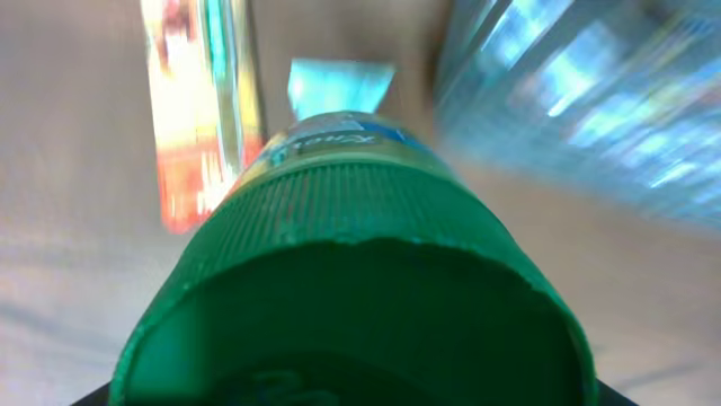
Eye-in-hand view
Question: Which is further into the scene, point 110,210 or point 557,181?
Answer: point 557,181

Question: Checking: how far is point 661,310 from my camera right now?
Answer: 36.0 centimetres

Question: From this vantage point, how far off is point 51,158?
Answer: 29.2 centimetres

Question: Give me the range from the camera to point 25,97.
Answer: 29.2 centimetres

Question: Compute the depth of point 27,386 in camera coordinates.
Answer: 27.9 centimetres

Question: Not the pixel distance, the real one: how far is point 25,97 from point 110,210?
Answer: 11.3 centimetres

